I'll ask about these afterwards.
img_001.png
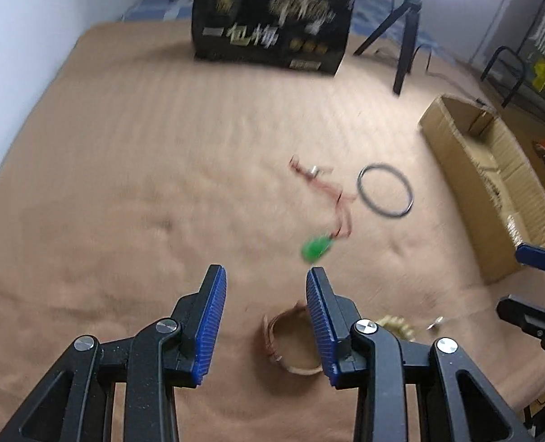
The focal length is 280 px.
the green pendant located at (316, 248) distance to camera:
25 cm
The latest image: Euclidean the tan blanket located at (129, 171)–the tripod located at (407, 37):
47 cm
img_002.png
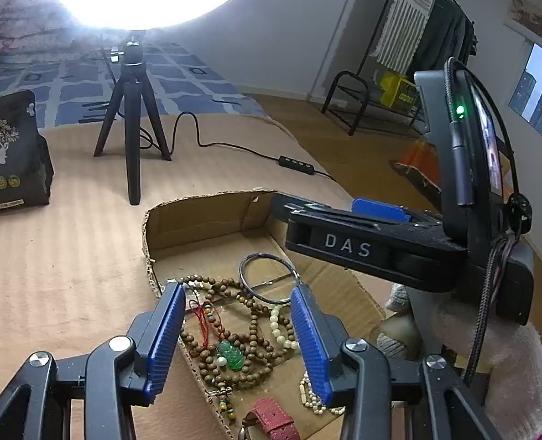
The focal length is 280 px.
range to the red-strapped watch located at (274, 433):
14 cm
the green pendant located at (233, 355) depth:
22 cm
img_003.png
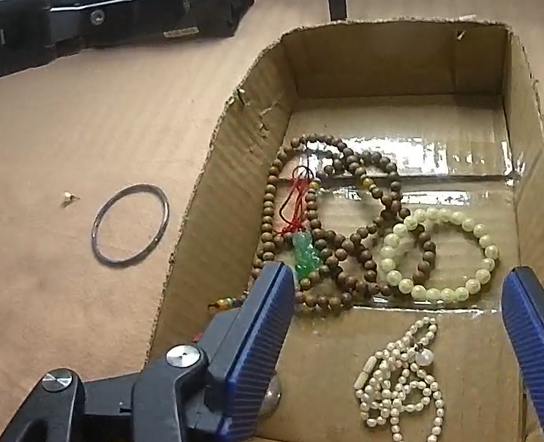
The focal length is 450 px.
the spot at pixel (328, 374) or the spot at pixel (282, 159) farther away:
The spot at pixel (282, 159)
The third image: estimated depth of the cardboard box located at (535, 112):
19 cm
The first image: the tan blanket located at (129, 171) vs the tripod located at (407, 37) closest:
The tan blanket
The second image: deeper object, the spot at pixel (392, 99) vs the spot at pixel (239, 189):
The spot at pixel (392, 99)
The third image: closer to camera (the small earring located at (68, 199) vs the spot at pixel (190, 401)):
The spot at pixel (190, 401)
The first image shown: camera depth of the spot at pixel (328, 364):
7 cm
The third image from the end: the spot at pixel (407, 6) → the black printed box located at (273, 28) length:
24 cm
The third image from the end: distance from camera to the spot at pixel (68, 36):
32 cm
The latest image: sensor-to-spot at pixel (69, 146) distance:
42 cm
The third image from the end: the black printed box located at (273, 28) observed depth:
33 cm
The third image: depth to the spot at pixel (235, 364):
9 cm
